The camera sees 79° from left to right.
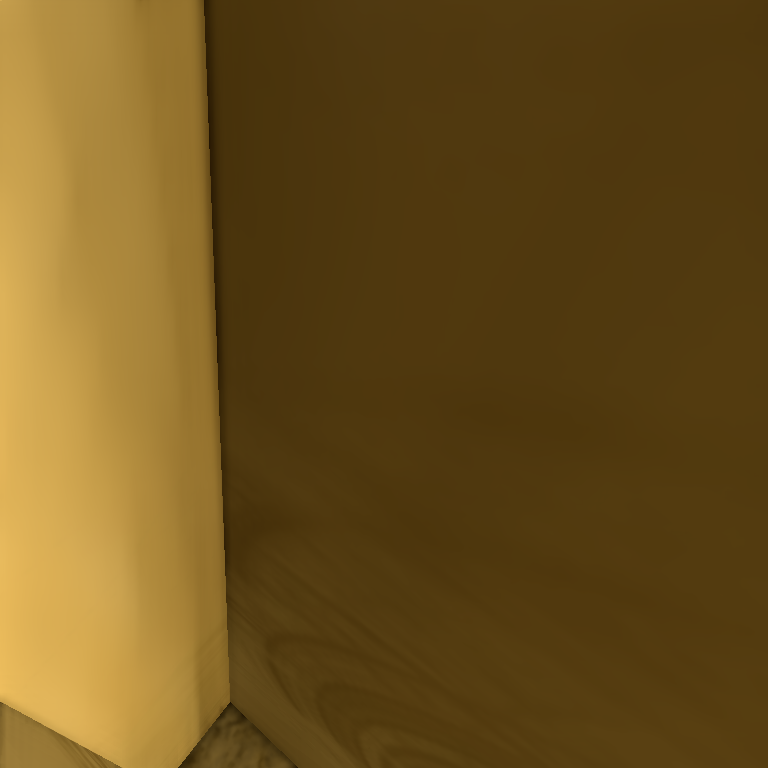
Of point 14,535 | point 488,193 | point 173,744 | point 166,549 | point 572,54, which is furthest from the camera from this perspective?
point 173,744

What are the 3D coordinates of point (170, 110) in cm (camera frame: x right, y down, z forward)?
(-7.0, -9.0, 15.4)

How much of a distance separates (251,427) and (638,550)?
0.659 feet

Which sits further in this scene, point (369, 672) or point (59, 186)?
point (369, 672)

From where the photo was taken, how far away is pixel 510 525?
0.192 metres

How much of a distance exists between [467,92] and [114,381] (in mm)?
174

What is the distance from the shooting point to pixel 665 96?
96 millimetres

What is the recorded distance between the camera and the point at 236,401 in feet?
0.871

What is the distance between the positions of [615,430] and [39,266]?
0.606ft

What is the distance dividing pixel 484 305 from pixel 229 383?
165 millimetres

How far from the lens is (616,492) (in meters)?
0.154

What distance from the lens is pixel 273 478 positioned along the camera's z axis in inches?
11.46

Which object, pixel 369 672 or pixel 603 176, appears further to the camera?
pixel 369 672

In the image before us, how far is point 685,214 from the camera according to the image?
0.104 meters

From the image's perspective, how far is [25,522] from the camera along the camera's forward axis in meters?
0.201

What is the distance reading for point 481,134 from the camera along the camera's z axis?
0.391 feet

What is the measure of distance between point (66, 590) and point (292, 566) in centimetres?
14.5

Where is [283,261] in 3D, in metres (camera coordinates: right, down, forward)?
(-0.039, -0.048, 0.184)

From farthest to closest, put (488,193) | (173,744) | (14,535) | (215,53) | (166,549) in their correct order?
1. (173,744)
2. (166,549)
3. (14,535)
4. (215,53)
5. (488,193)

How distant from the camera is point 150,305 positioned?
0.192 m

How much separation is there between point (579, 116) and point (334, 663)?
0.452 meters

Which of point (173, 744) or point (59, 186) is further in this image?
point (173, 744)

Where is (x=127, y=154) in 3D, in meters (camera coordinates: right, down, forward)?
(-0.082, -0.073, 0.150)
